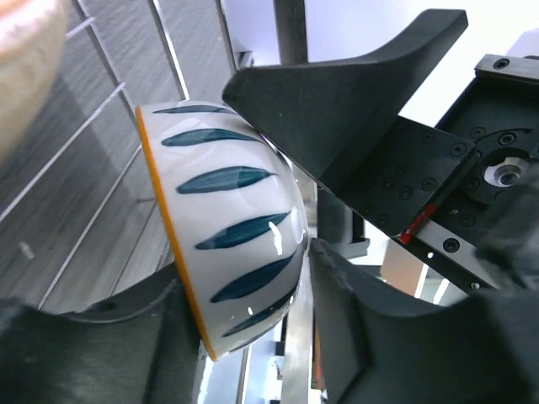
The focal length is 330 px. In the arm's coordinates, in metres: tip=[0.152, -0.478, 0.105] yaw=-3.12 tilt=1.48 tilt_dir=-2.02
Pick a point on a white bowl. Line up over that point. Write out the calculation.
White bowl: pixel (227, 191)
Going straight down, the gripper lands at: (262, 244)
Error right in the picture ~ -0.055 m
Error up in the picture ~ 0.010 m
Picture right, in the arm's axes = (cos(yaw), sin(yaw)) = (cos(-3.12), sin(-3.12)) = (-1.000, -0.022)
Picture up, in the arm's axes = (-sin(yaw), cos(yaw)) = (0.022, -1.000)
Move = error right * picture right + error up * picture up = -0.055 * (-1.000, -0.022) + 0.010 * (0.022, -1.000) = (0.055, -0.009) m
Goal = tip + move = (0.152, -0.478) + (0.055, -0.009) = (0.207, -0.487) m
Distance to move = sqrt(0.055**2 + (-0.009)**2) = 0.056 m
Lined up before moving (within 0.02 m)? 0.056 >= 0.02, so no
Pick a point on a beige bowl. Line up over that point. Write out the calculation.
Beige bowl: pixel (32, 24)
Going straight down, the gripper lands at: (262, 244)
Error right in the picture ~ -0.049 m
Error up in the picture ~ 0.089 m
Picture right, in the arm's axes = (cos(yaw), sin(yaw)) = (cos(-3.12), sin(-3.12)) = (-1.000, -0.022)
Picture up, in the arm's axes = (-sin(yaw), cos(yaw)) = (0.022, -1.000)
Move = error right * picture right + error up * picture up = -0.049 * (-1.000, -0.022) + 0.089 * (0.022, -1.000) = (0.051, -0.088) m
Goal = tip + move = (0.152, -0.478) + (0.051, -0.088) = (0.203, -0.566) m
Distance to move = sqrt(0.051**2 + (-0.088)**2) = 0.102 m
Lined up before moving (within 0.02 m)? 0.102 >= 0.02, so no
